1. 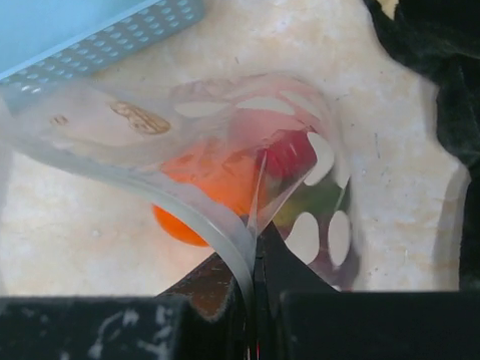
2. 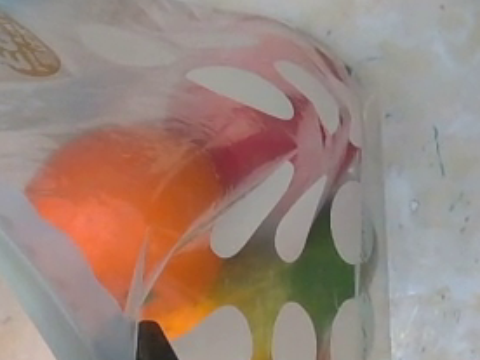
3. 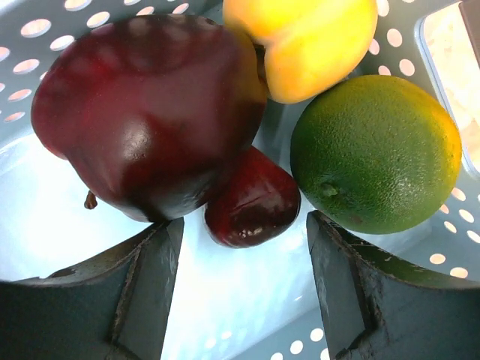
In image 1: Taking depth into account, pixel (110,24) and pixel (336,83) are 0.199 metres apart.
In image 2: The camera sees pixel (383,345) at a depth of 0.333 metres.
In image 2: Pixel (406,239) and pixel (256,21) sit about 0.127 metres from each other.
